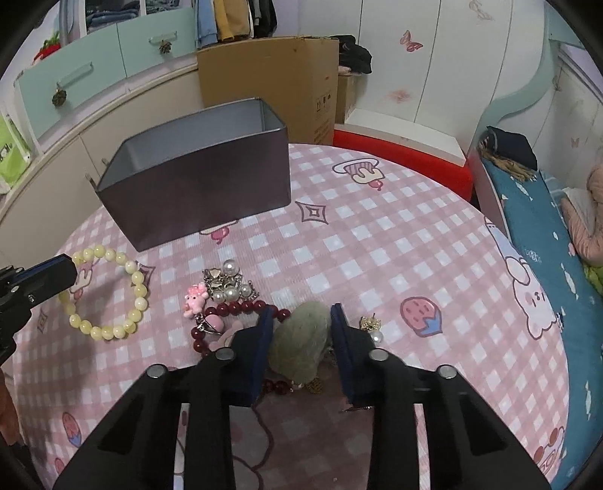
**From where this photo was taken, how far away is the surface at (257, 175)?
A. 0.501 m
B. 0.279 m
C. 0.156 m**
C

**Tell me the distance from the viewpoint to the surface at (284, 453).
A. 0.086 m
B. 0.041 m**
A

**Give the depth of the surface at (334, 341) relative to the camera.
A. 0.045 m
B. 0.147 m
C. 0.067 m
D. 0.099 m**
D

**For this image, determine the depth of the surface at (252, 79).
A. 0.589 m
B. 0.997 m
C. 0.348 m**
A

